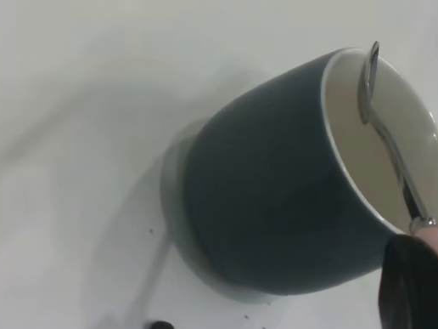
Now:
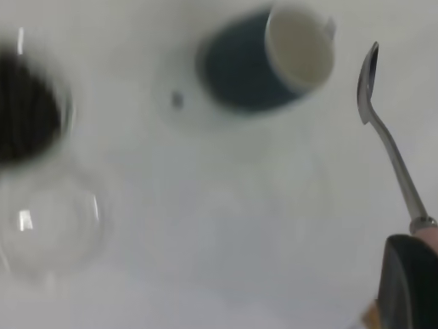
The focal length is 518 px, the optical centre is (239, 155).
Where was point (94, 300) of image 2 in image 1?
out of view
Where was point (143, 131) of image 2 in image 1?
out of view
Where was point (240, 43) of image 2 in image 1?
[263, 170]
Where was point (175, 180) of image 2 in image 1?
out of view
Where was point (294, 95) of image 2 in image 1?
hidden
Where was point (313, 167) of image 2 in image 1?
hidden
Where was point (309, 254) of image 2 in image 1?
out of view
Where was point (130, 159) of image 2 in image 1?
out of view
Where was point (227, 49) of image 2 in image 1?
[234, 184]
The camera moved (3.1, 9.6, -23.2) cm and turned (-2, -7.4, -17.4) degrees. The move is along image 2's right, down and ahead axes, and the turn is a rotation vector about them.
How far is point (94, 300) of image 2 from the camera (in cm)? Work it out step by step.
Same point in image 1: out of view, so can't triangulate
Depth ≈ 37.8 cm
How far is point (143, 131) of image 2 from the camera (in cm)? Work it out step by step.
Same point in image 1: out of view, so can't triangulate
Depth ≈ 42.6 cm
